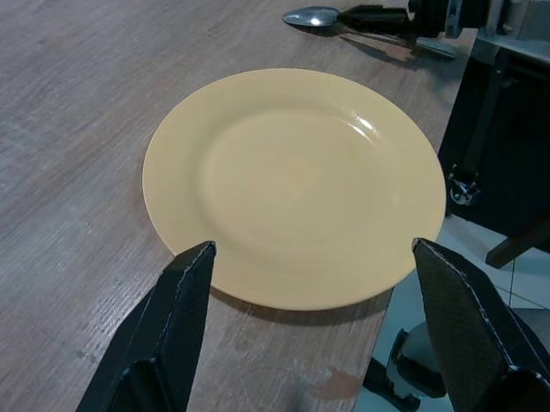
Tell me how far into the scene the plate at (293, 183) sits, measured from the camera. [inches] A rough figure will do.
about 10 inches
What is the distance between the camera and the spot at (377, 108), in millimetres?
about 281 millimetres
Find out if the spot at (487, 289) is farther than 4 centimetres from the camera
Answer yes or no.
yes
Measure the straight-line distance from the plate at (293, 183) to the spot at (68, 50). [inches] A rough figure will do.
about 10 inches
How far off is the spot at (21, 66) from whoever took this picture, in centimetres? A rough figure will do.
about 31 centimetres
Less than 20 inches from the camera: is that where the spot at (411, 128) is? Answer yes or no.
yes
